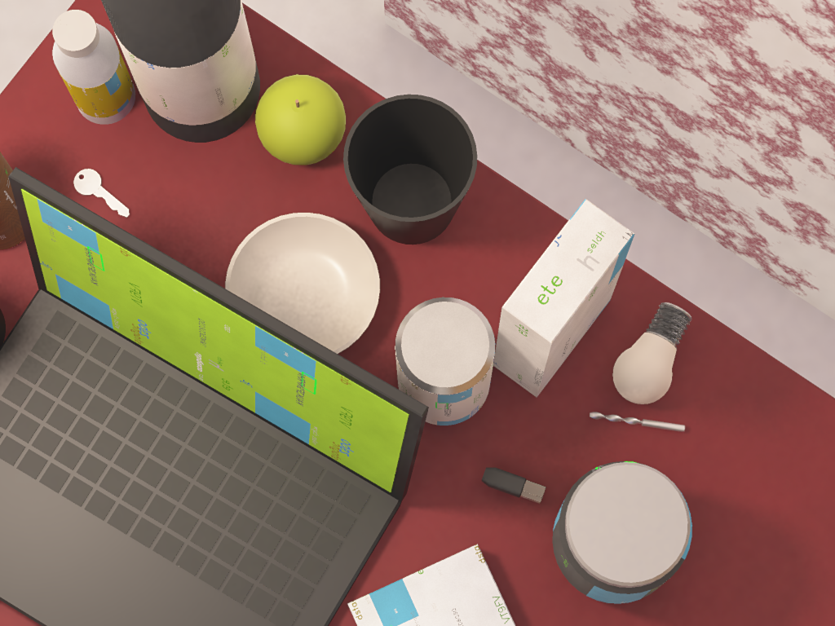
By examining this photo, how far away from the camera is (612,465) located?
1284mm

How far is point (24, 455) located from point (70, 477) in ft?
0.122

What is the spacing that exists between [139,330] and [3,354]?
110 millimetres

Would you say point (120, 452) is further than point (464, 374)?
Yes

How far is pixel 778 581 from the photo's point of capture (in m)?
1.360

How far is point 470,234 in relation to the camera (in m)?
1.421

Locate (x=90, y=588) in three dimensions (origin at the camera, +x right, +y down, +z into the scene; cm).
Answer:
(-22.7, 19.2, 135.0)

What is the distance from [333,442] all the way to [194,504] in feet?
0.376

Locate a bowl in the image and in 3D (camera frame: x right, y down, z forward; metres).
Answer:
(308, 277), at (-0.079, -0.026, 1.410)

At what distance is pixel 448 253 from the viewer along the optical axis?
1.418 metres

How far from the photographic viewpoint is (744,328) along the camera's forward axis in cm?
226.5

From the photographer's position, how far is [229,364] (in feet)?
4.294

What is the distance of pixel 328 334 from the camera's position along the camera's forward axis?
4.583 feet

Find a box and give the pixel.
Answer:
(561,297)

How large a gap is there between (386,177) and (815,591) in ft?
1.401

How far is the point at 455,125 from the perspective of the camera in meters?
1.341

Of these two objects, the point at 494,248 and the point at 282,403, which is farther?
the point at 494,248

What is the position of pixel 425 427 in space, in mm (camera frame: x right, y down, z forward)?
(6, 82, 1387)
